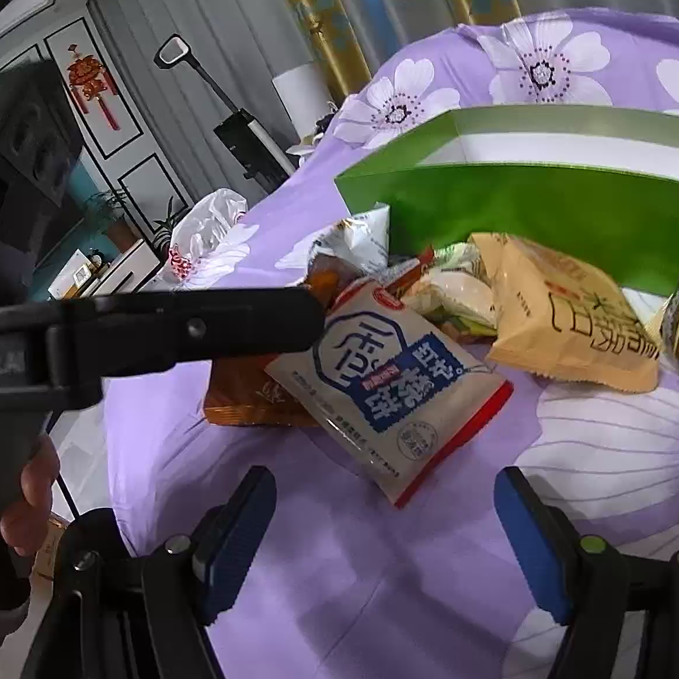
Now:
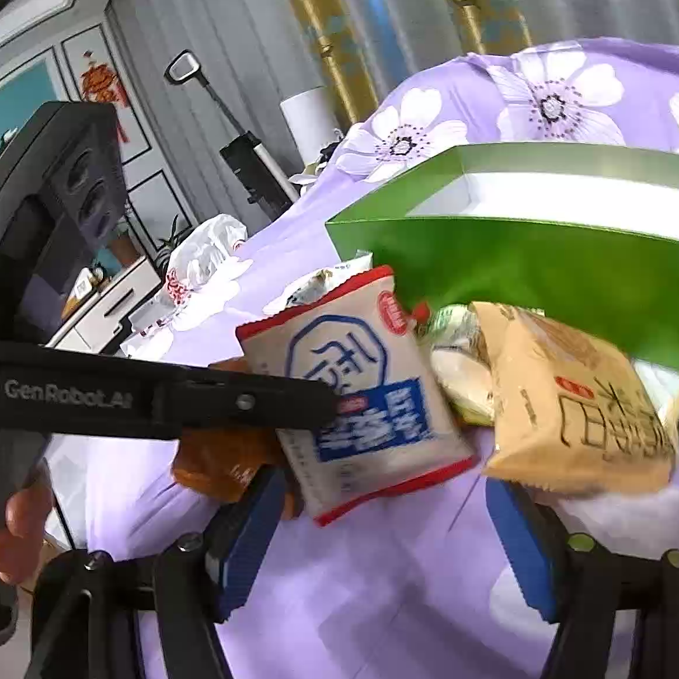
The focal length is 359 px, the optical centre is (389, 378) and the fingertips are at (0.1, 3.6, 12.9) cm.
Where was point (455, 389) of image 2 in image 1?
[461, 302]
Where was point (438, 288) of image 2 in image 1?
[441, 230]
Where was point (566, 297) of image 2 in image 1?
[557, 234]
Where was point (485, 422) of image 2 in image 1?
[490, 333]
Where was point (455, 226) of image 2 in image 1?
[454, 174]
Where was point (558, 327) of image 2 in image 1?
[548, 251]
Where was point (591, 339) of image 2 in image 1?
[577, 262]
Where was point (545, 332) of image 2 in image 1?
[535, 252]
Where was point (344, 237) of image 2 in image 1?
[353, 192]
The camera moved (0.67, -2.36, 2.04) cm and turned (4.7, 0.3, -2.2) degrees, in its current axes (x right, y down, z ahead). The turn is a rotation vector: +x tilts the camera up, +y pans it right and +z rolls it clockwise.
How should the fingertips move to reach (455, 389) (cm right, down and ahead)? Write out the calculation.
Match in image 1: (461, 302)
Lens distortion: small
Corrected for the turn = (461, 302) rotated by (-4.7, -0.3, 2.2) degrees = (460, 335)
Disparity in y = 335 - 389 = -54 px
Pixels from centre = 335 - 378 = -43 px
Depth = (focal length * move down - pixels from centre * move ahead) / disparity = (359 * (-2.36) - (-43) * 2.04) / (-54) = (-847.24 - (-87.72)) / (-54) = -759.52 / (-54) = 14.1 cm
Right of the camera = (x - centre x) * depth / focal length = (455 - 389) * 14.1 / 359 = 2.6 cm
Down from the camera = (y - centre y) * depth / focal length = (389 - 378) * 14.1 / 359 = 0.4 cm
Offset = (right, down, depth) - fingertips = (2.6, 0.4, 14.1) - (0.1, 3.6, 12.9) = (2.5, -3.2, 1.2) cm
Between the fingers? no
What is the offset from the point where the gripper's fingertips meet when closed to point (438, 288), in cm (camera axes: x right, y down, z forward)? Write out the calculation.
Match in image 1: (441, 230)
Lens distortion: too large to triangulate
Estimated depth ≈ 20.9 cm
Right of the camera ≈ 2.9 cm
Down from the camera ≈ -5.4 cm
Offset = (right, down, depth) - fingertips = (2.9, -5.4, 20.9) - (0.1, 3.6, 12.9) = (2.8, -9.0, 8.0) cm
Between the fingers? no
